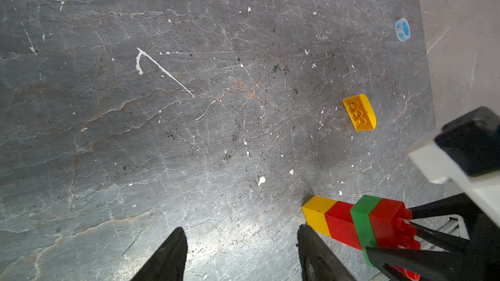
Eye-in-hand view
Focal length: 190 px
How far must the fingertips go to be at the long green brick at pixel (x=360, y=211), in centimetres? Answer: roughly 15.9 cm
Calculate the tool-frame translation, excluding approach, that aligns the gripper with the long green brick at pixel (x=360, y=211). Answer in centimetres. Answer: 12.1 cm right, then 6.7 cm down
